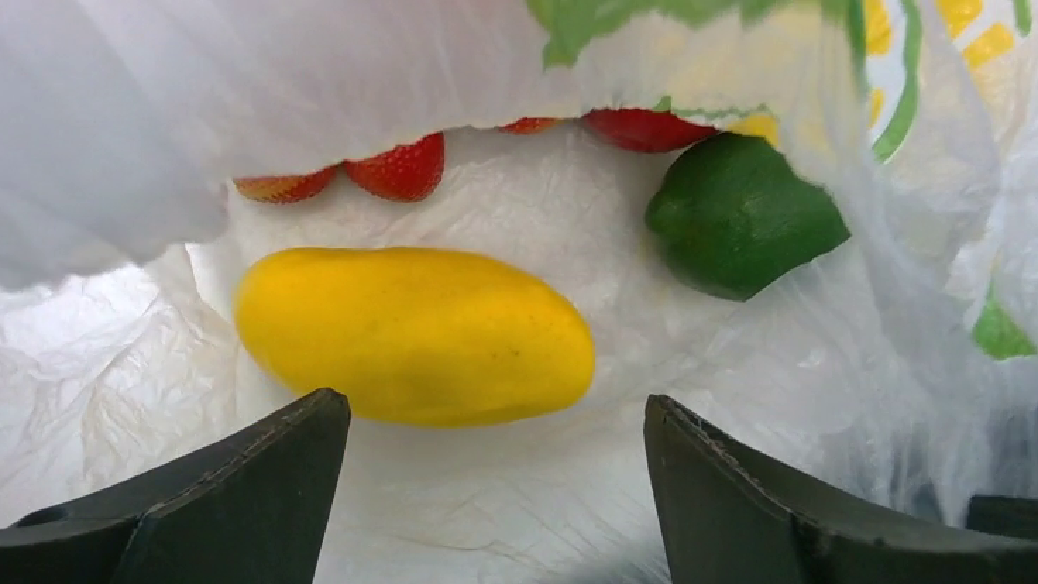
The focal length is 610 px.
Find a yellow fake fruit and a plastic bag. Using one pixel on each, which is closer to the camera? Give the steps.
Yellow fake fruit: at (452, 344), depth: about 19.4 cm
Plastic bag: at (464, 521), depth: about 24.8 cm
Depths: 19.4 < 24.8
Answer: yellow fake fruit
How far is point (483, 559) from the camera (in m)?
0.250
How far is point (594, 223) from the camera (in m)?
0.255
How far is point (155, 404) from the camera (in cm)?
21.9
